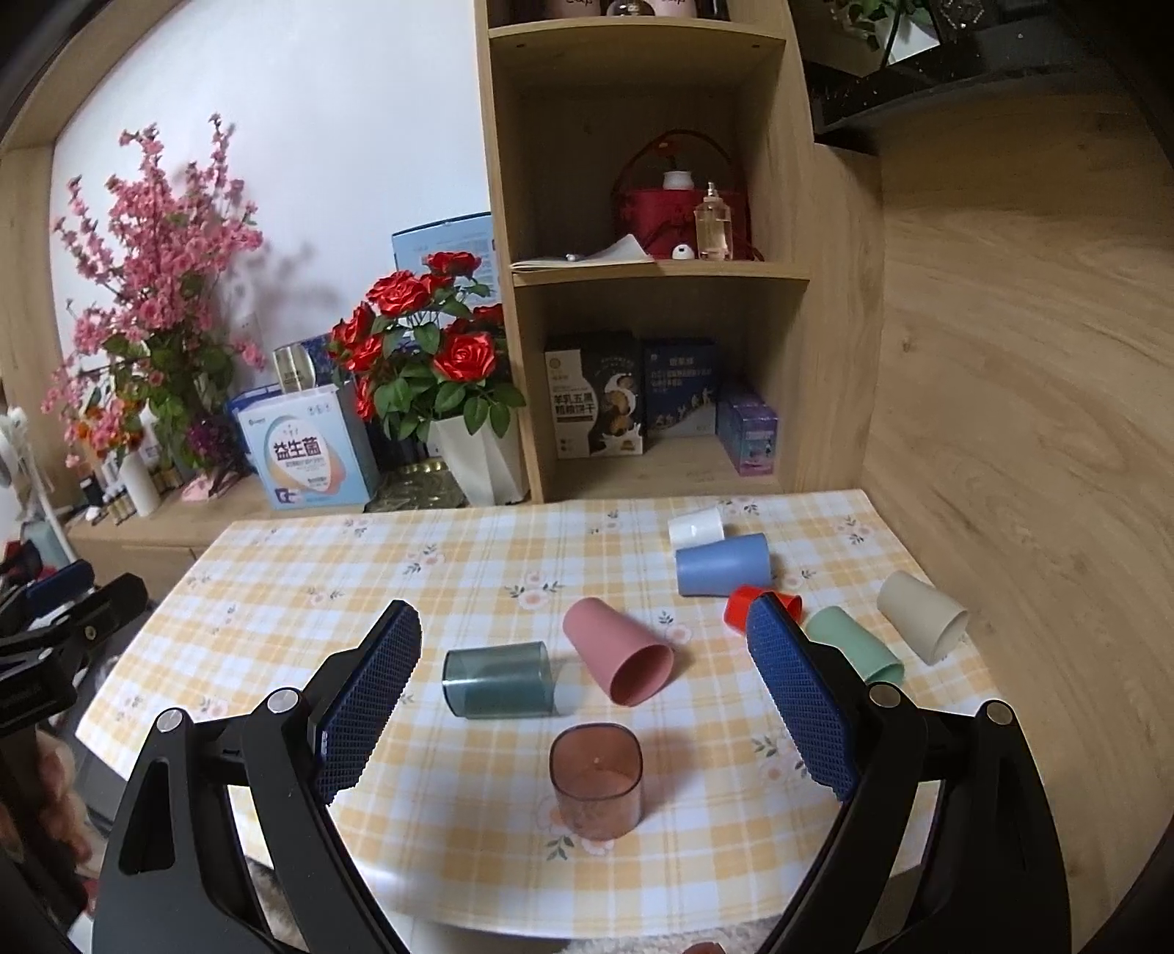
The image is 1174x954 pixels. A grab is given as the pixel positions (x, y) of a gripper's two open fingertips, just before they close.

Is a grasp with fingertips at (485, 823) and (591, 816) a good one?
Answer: No

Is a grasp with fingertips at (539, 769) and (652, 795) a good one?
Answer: Yes

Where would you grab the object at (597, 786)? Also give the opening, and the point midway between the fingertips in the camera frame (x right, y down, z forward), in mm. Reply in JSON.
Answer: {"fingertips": [[537, 783], [657, 766]], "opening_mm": 83, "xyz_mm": [12, 196, 262]}

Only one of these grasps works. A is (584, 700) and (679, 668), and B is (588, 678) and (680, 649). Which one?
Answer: B

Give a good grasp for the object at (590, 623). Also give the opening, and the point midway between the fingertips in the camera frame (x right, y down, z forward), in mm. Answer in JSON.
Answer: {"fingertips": [[564, 656], [648, 624]], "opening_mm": 90, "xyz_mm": [26, 148, 420]}

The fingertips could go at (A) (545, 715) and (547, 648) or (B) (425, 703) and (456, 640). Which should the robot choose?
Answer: A

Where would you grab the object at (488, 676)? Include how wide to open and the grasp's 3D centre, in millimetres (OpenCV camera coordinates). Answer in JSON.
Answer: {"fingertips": [[531, 718], [550, 647]], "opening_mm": 83, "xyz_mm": [-35, 174, 383]}

